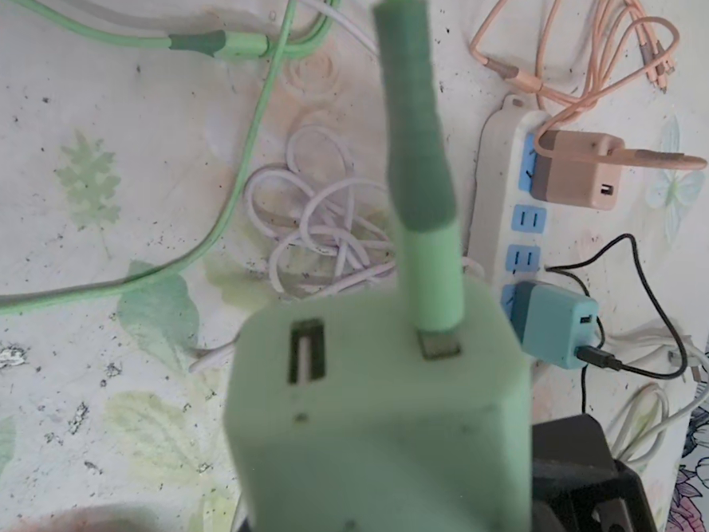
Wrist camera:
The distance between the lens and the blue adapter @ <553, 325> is 315 mm.
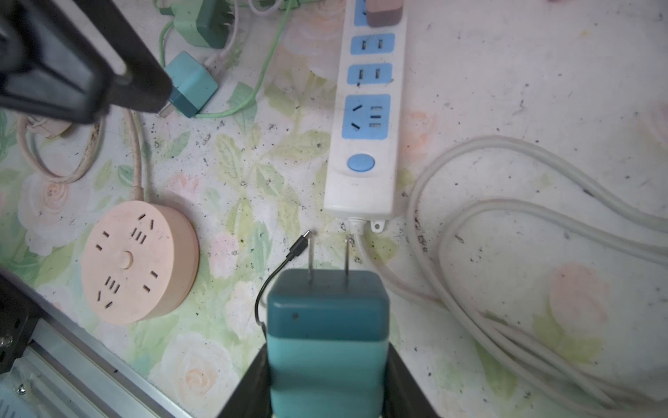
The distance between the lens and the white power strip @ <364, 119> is 177 mm.
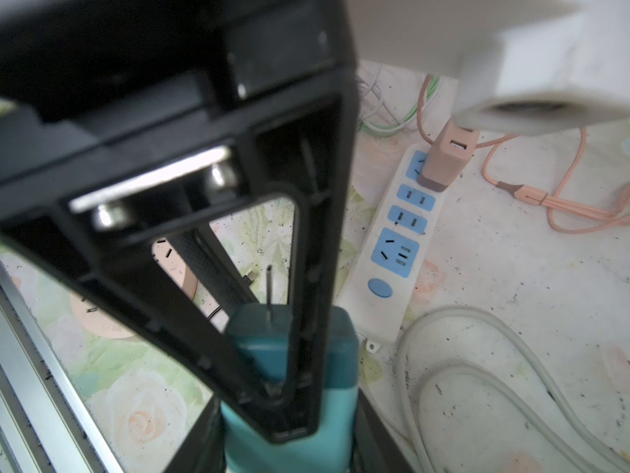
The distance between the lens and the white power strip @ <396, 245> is 245 mm.
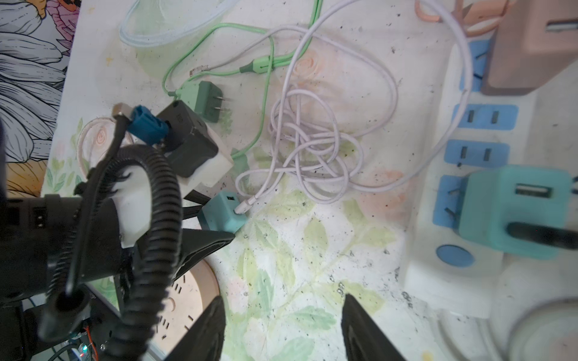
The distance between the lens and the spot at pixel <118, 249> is 139 mm.
